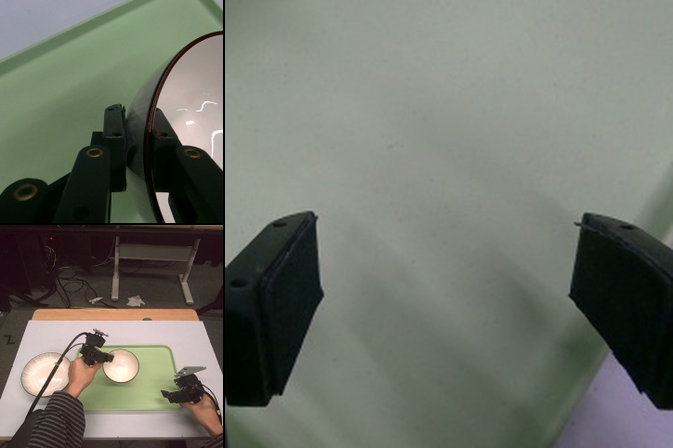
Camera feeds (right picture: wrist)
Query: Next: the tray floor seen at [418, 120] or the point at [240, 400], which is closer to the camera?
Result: point at [240, 400]
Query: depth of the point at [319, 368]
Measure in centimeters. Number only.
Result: 13.6
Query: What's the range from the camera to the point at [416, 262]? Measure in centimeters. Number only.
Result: 14.9
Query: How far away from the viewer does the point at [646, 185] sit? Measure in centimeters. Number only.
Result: 16.1
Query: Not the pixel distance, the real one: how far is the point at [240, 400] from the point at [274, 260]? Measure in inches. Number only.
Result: 1.0
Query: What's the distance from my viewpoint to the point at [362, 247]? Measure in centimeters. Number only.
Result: 14.9
